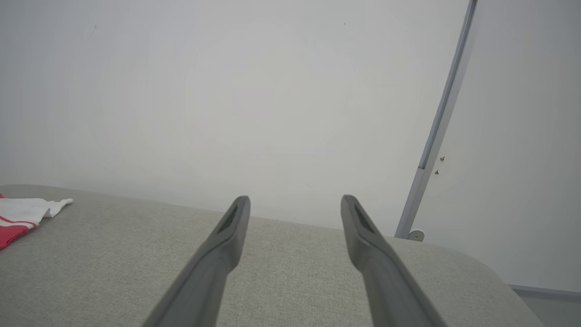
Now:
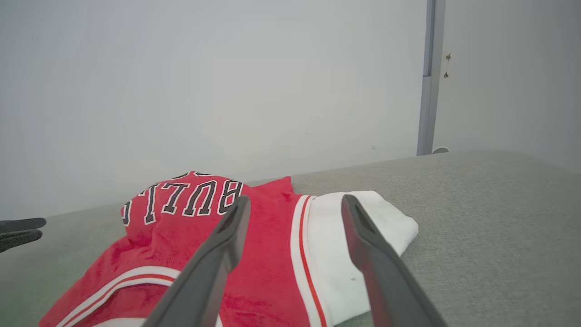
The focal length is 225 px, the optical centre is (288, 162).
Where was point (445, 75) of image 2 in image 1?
[436, 172]
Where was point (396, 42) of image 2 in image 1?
[403, 135]
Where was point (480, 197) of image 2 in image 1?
[434, 297]
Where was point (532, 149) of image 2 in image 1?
[495, 256]
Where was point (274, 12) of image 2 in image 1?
[312, 80]
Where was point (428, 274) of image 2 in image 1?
out of view
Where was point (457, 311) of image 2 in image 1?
out of view
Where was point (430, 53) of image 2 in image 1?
[428, 151]
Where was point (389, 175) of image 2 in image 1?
hidden
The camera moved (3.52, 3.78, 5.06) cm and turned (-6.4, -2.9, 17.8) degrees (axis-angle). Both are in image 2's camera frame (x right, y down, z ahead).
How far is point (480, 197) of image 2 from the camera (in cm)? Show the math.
Match in image 1: (434, 297)
Lens distortion: small
Corrected for the turn = (434, 297) rotated by (6.4, 2.9, -17.8) degrees = (474, 219)
Disparity in y = 219 - 197 = 22 px
Pixels from centre = 219 - 162 = 57 px
Depth = (focal length · move down - pixels from centre · move ahead) / disparity = (225 · 3.78 - 57 · 5.06) / 22 = (850.5 - 288.42) / 22 = 562.08 / 22 = 25.5 cm
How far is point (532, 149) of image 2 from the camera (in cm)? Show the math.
Match in image 1: (495, 256)
Lens distortion: too large to triangulate
Estimated depth ≈ 57.6 cm
